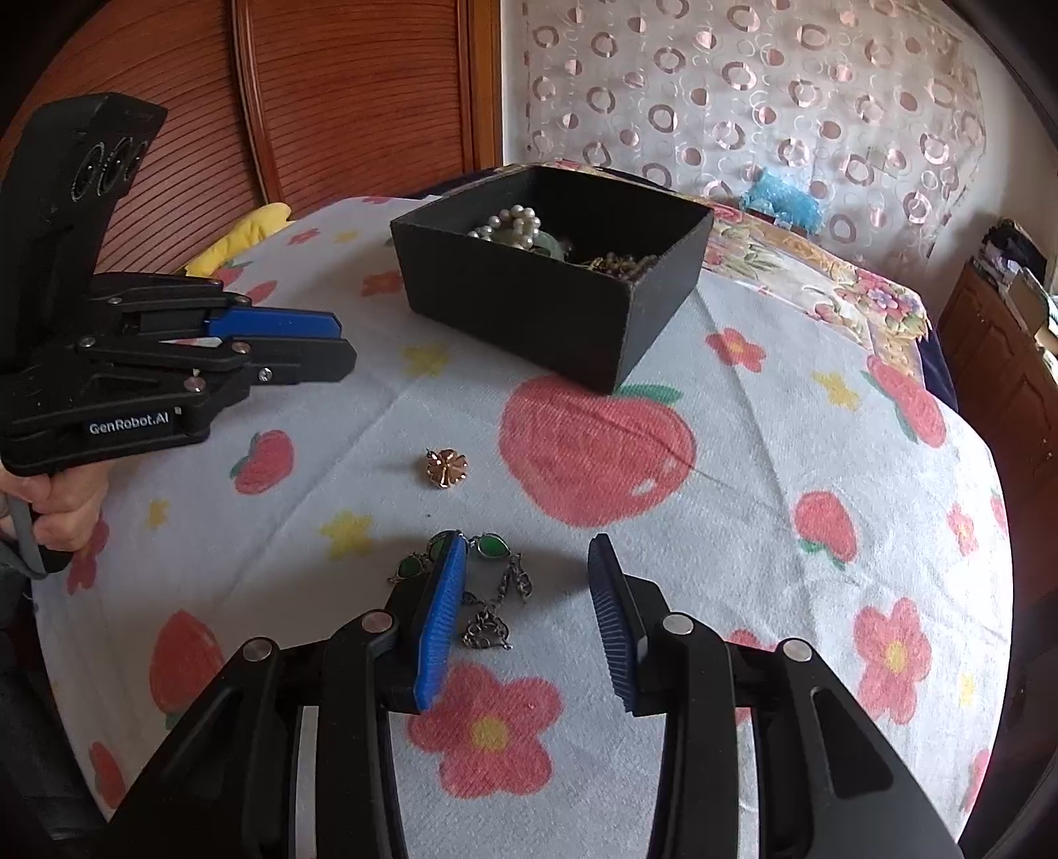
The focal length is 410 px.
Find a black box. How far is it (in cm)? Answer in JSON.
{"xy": [549, 304], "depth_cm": 15.4}
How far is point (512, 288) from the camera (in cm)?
15.9
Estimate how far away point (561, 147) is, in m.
1.722
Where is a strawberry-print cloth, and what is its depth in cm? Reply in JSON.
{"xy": [761, 463], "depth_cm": 15.0}
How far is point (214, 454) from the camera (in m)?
0.158
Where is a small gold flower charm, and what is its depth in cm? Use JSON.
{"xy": [447, 468], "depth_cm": 14.6}
